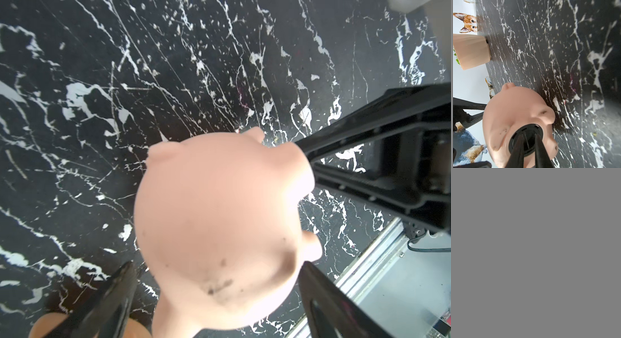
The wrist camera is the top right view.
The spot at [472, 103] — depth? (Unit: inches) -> 6.0in.
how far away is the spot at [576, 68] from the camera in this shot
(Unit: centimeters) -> 10.1cm.
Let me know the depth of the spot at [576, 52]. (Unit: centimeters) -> 9.6cm.
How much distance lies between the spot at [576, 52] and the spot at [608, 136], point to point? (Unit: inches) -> 3.1in.
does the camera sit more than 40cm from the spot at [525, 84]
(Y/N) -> N.
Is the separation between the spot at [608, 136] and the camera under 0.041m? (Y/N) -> N.
